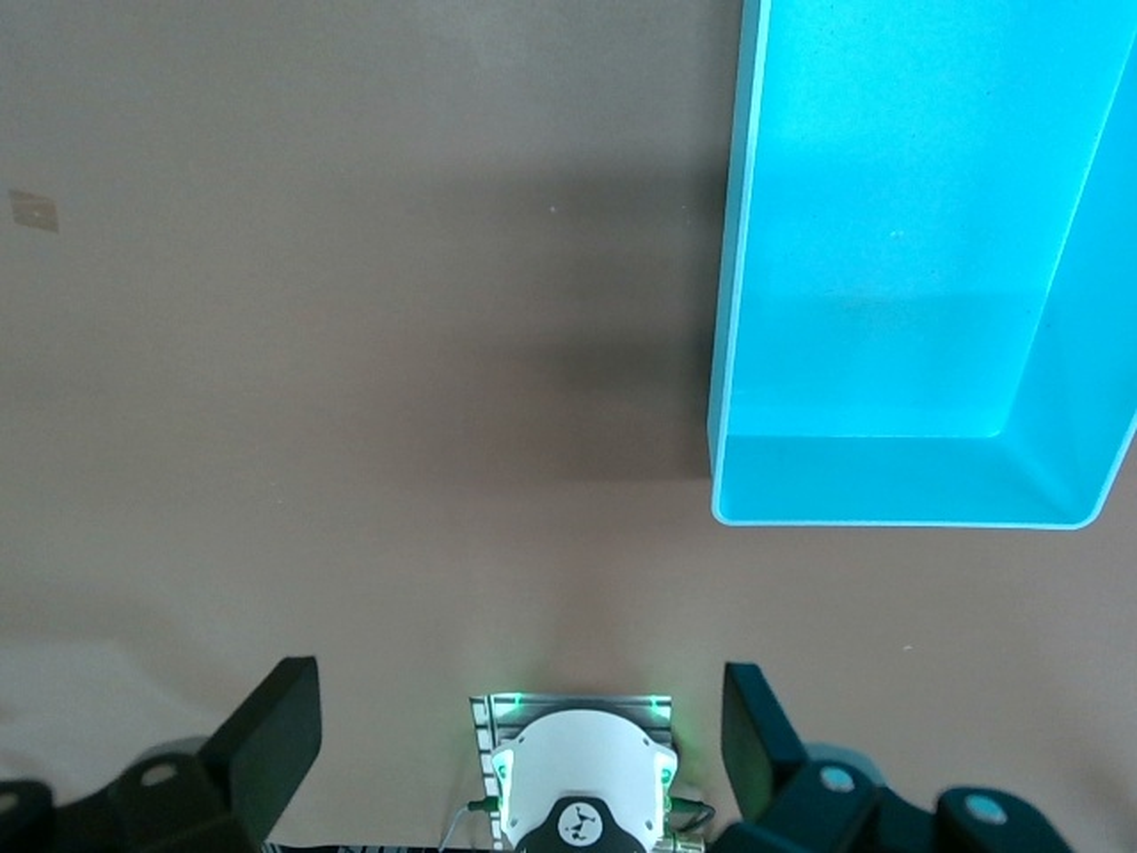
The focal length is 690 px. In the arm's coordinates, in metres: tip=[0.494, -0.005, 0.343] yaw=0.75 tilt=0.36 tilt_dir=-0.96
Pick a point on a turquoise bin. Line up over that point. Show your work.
Turquoise bin: pixel (926, 336)
Spot straight below the gripper: (575, 287)
Offset right in the picture ≈ 0.245 m
Offset up in the picture ≈ -0.035 m
Picture right, in the arm's axes = (cos(yaw), sin(yaw)) = (cos(0.75), sin(0.75)) = (0.732, 0.682)
Picture up, in the arm's axes = (-sin(yaw), cos(yaw)) = (-0.682, 0.732)
Move = offset right × picture right + offset up × picture up = 0.245 × (0.732, 0.682) + (-0.035) × (-0.682, 0.732) = (0.203, 0.141) m
New position = tip + move = (0.494, -0.005) + (0.203, 0.141) = (0.697, 0.136) m
Distance to move = √(0.203² + 0.141²) = 0.247 m
Lined up to begin with (within 0.02 m)? 0.247 ≥ 0.02, so no
